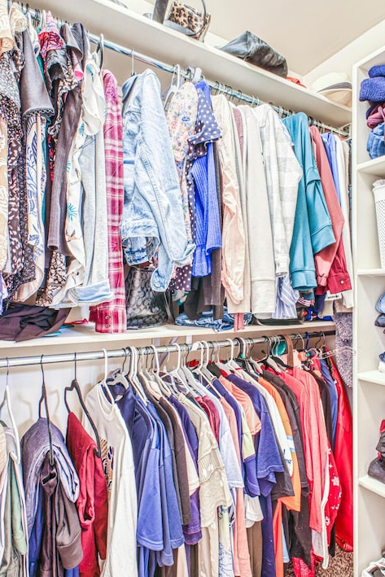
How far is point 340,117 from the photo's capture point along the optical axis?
6.16ft

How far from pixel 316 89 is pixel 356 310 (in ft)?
3.57

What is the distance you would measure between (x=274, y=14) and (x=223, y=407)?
1869mm

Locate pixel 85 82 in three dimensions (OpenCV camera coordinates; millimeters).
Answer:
(-290, -555, 989)

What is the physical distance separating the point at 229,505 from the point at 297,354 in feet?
2.31

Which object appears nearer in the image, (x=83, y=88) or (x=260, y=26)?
(x=83, y=88)

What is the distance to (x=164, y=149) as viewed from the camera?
1.11 metres

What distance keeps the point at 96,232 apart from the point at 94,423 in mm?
694

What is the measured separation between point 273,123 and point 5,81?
91 centimetres

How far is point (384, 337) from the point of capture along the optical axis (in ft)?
5.07

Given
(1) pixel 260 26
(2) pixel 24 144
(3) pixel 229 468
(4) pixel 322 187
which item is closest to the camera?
(2) pixel 24 144

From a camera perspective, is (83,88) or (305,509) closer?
(83,88)

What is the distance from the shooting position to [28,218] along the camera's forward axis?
0.93 meters

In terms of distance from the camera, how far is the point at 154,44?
4.30ft

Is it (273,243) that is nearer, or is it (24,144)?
(24,144)

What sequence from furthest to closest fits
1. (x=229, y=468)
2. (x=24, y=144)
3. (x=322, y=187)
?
(x=322, y=187) → (x=229, y=468) → (x=24, y=144)

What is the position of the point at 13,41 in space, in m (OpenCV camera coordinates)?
(-0.43, -0.60, 0.89)

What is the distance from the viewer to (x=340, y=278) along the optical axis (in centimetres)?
143

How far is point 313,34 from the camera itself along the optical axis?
1940mm

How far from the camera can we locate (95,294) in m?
1.02

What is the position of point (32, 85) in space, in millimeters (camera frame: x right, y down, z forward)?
(-404, -510, 924)

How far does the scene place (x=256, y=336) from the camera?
188 centimetres

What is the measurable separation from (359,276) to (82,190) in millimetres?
1112
